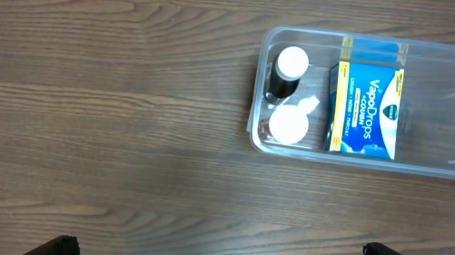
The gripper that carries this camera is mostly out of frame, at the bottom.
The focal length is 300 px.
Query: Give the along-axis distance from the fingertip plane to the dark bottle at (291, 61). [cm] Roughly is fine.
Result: Roughly 22 cm.
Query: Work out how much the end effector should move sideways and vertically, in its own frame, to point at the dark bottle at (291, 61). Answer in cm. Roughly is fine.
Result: Right: 7 cm, up: 2 cm.
